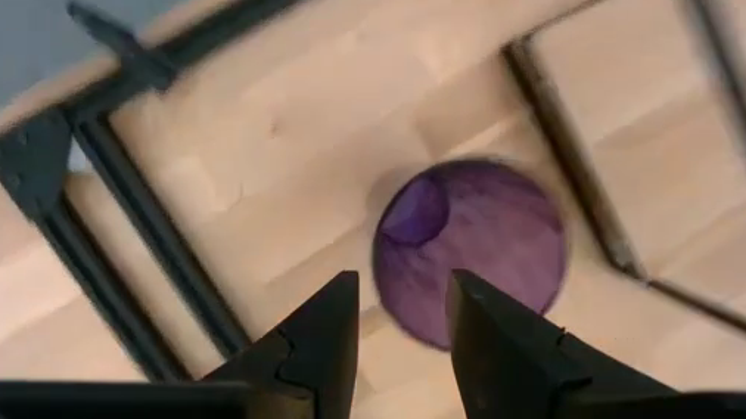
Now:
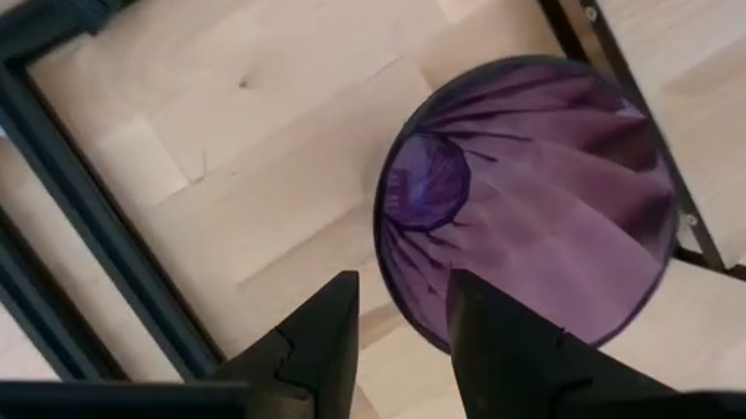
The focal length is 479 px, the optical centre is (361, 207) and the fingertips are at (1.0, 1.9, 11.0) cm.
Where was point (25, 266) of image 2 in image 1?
[103, 268]
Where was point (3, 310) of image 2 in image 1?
[86, 300]
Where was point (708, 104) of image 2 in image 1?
[637, 154]
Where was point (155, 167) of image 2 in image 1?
[203, 194]
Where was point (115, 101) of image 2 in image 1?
[173, 142]
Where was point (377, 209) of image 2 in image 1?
[378, 229]
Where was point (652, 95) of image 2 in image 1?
[593, 147]
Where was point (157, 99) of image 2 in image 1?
[206, 141]
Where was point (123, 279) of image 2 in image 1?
[176, 279]
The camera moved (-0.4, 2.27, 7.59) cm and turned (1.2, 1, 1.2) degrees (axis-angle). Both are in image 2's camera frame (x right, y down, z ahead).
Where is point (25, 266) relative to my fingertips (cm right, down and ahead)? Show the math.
In image 1: (103, 268)
Lens distortion: small
Corrected for the turn = (103, 268) rotated by (-1.2, -1, -1.2) degrees = (93, 284)
Parallax in x = 93 − 25 = 68 px
Pixels from centre = 93 − 361 = -268 px
Depth = (focal length × move right − pixels from centre × move ahead) ÷ parallax = (479 × (-0.4) − (-268) × 7.59) ÷ 68 = (-191.6 − (-2034.12)) ÷ 68 = 1842.52 ÷ 68 = 27.1 cm
Right of the camera ≈ -19.2 cm
Down from the camera ≈ 3.4 cm
Offset = (right, down, depth) − fingertips = (-19.2, 3.4, 27.1) − (1.0, 1.9, 11.0) = (-20.2, 1.5, 16.1) cm
If I closed now, would that point be between the fingertips? no
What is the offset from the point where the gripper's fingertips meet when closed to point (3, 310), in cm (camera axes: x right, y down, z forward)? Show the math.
In image 1: (86, 300)
Lens distortion: small
Corrected for the turn = (86, 300) rotated by (-1.2, -1, -1.2) degrees = (76, 317)
Parallax in x = 76 − 3 = 73 px
Pixels from centre = 76 − 361 = -285 px
Depth = (focal length × move right − pixels from centre × move ahead) ÷ parallax = (479 × (-0.4) − (-285) × 7.59) ÷ 73 = (-191.6 − (-2163.15)) ÷ 73 = 1971.55 ÷ 73 = 27.0 cm
Right of the camera ≈ -20.4 cm
Down from the camera ≈ 5.9 cm
Offset = (right, down, depth) − fingertips = (-20.4, 5.9, 27.0) − (1.0, 1.9, 11.0) = (-21.4, 4.0, 16.0) cm
If I closed now, would that point be between the fingertips? no
